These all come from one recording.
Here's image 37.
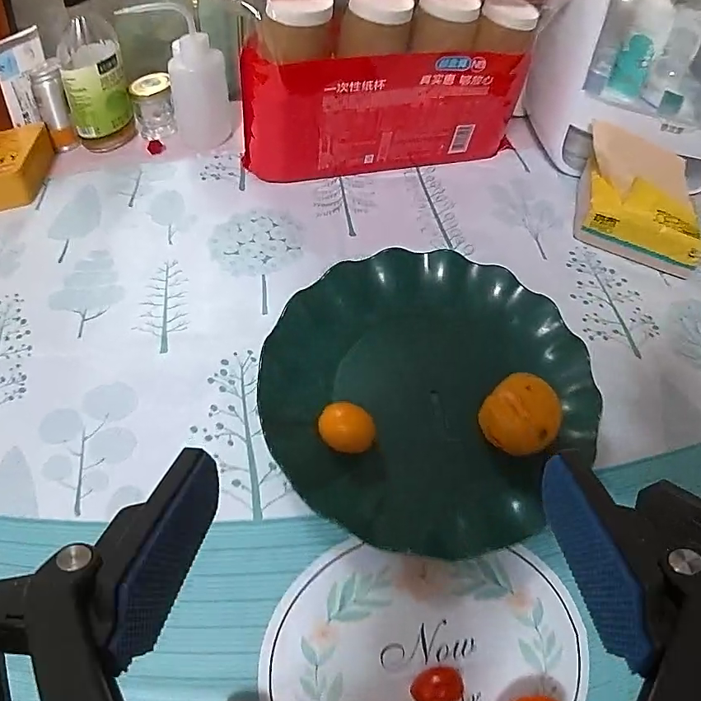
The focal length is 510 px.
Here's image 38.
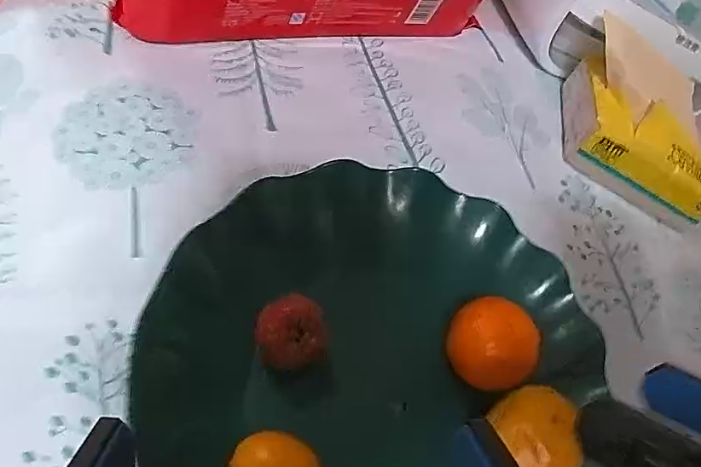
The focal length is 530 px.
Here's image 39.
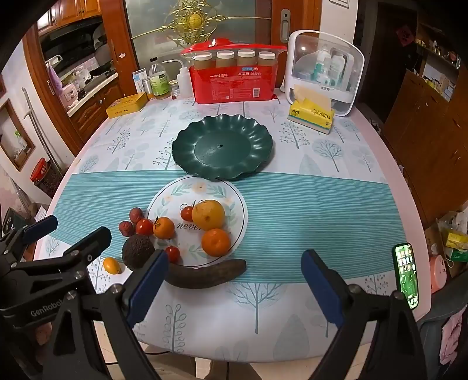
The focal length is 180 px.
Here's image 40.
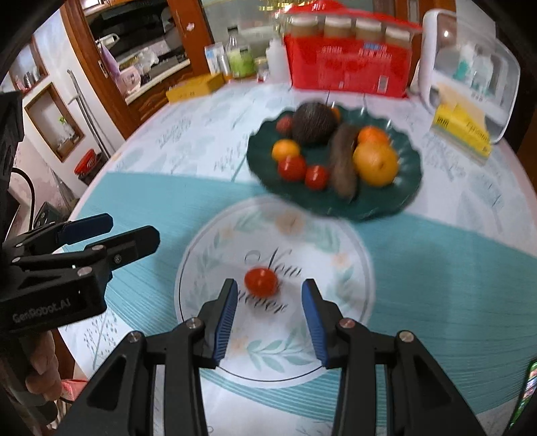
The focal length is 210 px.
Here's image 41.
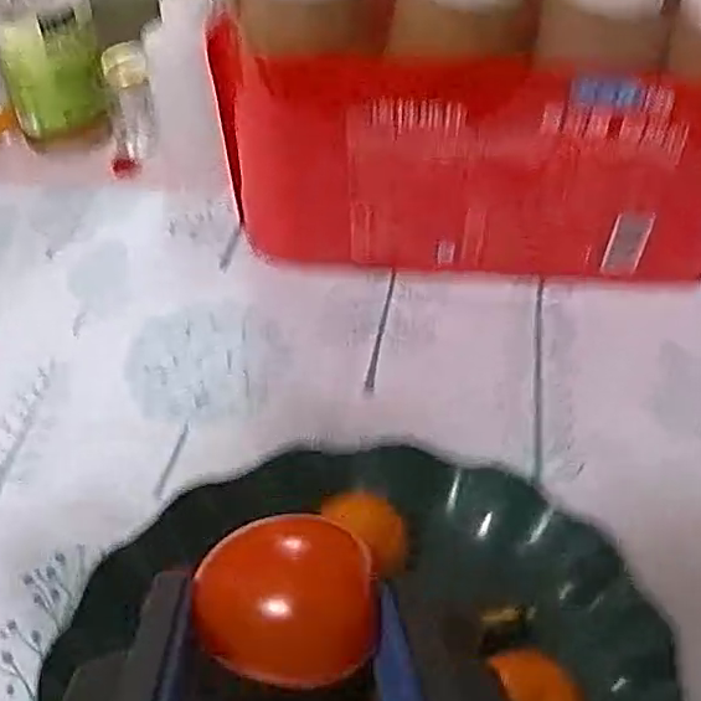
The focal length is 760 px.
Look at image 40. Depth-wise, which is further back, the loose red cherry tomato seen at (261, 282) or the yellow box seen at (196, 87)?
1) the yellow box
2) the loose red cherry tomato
1)
